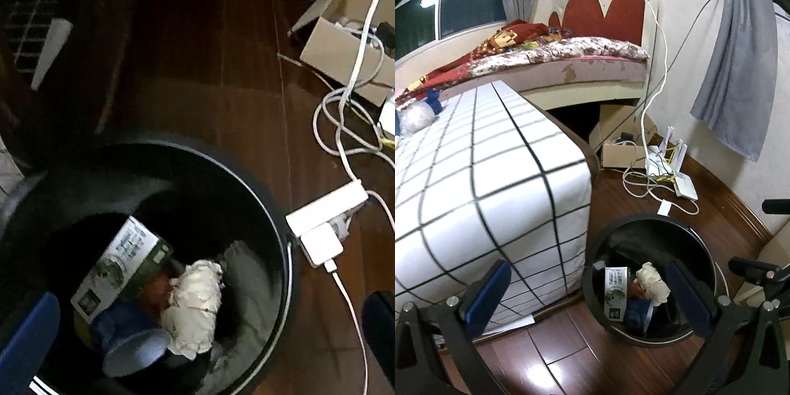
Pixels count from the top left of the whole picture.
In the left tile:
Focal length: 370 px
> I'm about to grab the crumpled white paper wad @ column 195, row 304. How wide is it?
5.8 centimetres
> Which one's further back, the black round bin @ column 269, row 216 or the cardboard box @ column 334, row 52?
The cardboard box
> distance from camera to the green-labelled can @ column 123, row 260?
40.3 centimetres
